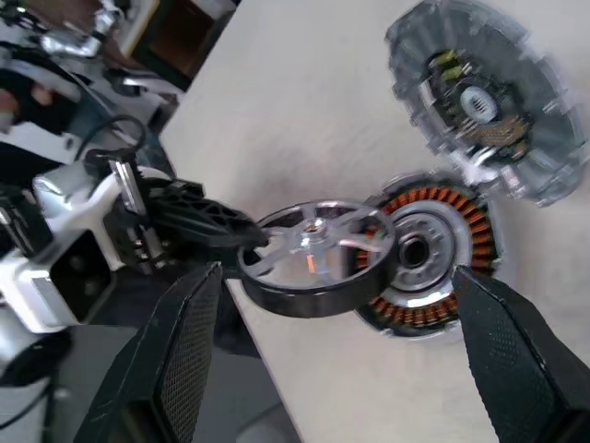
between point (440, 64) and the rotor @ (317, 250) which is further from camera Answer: the rotor @ (317, 250)
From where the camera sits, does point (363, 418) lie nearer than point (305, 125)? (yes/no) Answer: yes
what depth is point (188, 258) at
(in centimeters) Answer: 20.4 centimetres
